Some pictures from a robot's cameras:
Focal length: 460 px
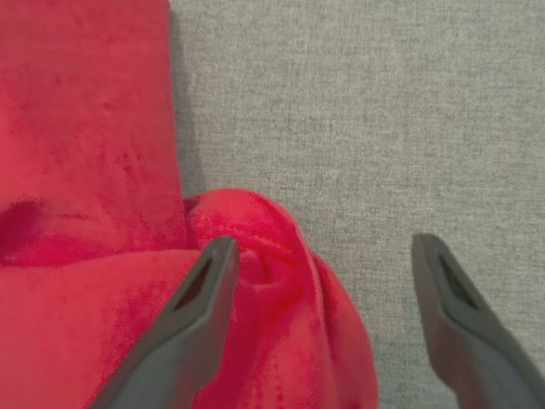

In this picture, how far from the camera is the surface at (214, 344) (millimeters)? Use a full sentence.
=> The camera is separated from the surface at (214, 344) by 85 mm.
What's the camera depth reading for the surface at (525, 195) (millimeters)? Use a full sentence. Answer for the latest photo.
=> The z-distance from the camera to the surface at (525, 195) is 151 mm.
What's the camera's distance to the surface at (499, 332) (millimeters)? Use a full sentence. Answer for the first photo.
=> The surface at (499, 332) appears at a camera distance of 78 mm.
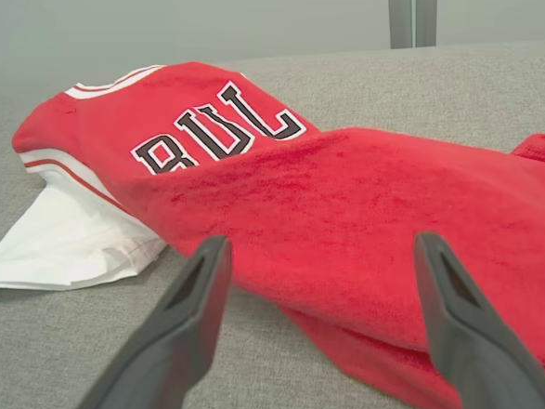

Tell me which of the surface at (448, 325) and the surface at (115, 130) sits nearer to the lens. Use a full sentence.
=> Comparing the surface at (448, 325) and the surface at (115, 130), the smaller distance from the camera belongs to the surface at (448, 325).
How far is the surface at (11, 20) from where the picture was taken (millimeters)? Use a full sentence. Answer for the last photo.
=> The photo places the surface at (11, 20) at a depth of 910 mm.
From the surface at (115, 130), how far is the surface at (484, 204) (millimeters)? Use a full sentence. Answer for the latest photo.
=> The real-world distance between the surface at (115, 130) and the surface at (484, 204) is approximately 212 mm.
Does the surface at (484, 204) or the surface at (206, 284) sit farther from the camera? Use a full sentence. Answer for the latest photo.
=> Between the surface at (484, 204) and the surface at (206, 284), the one lying at greater depth is the surface at (484, 204).
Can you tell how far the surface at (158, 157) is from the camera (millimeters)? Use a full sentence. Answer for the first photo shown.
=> Seen from the camera, the surface at (158, 157) lies at a depth of 127 mm.
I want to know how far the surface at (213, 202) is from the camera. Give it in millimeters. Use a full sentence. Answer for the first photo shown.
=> The distance from the camera to the surface at (213, 202) is 133 mm.
